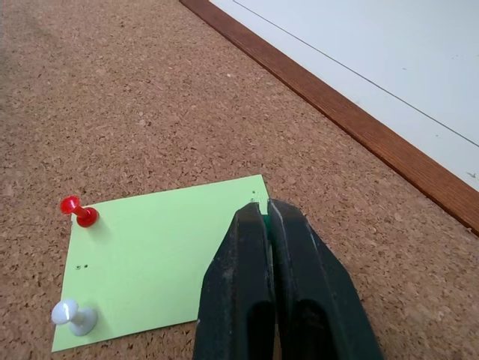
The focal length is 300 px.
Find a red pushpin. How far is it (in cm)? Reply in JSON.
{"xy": [75, 210], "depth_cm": 10.0}
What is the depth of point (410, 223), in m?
0.11
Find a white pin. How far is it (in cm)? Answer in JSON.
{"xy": [69, 316], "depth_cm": 8.3}
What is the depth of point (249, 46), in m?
0.18
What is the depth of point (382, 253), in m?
0.10
